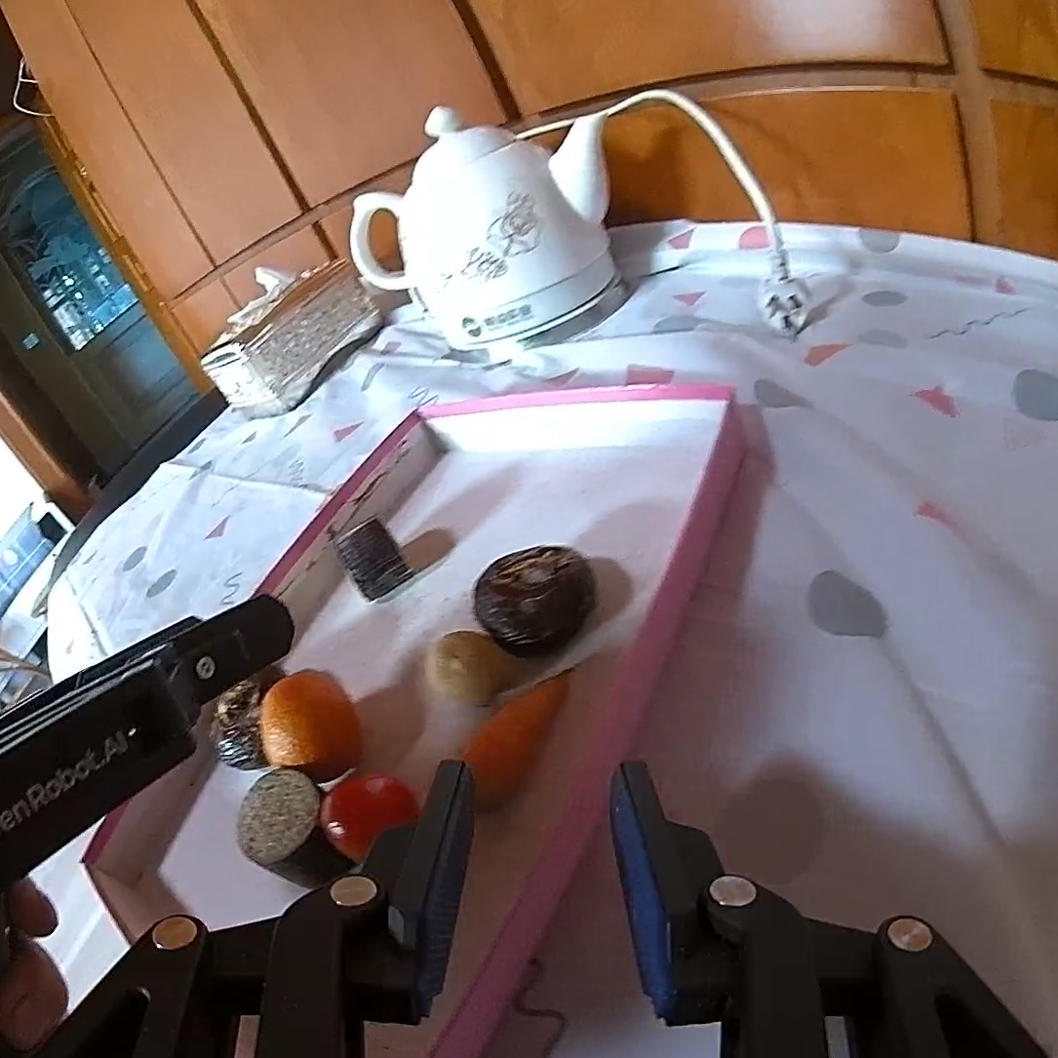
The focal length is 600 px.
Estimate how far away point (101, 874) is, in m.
0.189
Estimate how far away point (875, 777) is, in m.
0.142
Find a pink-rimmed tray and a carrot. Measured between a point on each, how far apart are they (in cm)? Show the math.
Pink-rimmed tray: pixel (652, 619), depth ≈ 16.9 cm
Carrot: pixel (516, 736), depth ≈ 17.5 cm
Gap across the image ≈ 5.2 cm
Depth gap = 17.5 - 16.9 = 0.6 cm
Distance = √(gap across the image² + depth gap²) = √(5.2² + 0.6²) = 5.2 cm
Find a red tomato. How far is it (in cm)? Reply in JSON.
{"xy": [370, 814], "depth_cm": 16.1}
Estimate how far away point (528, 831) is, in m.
0.168
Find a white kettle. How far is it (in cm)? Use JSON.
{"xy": [501, 239], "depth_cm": 33.5}
